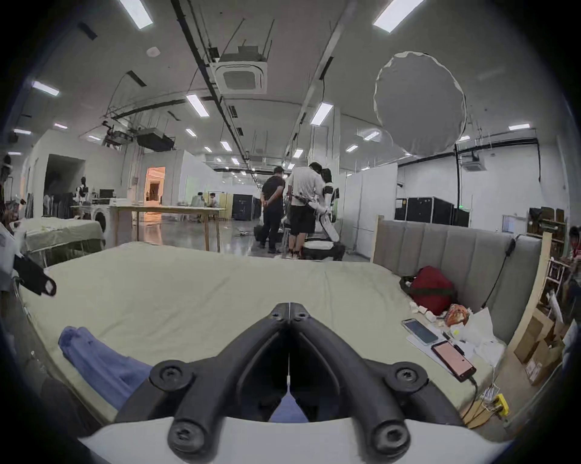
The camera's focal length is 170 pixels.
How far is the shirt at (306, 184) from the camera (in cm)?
269.9
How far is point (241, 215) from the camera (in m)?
7.82
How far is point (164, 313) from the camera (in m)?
0.39
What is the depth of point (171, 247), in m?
1.11
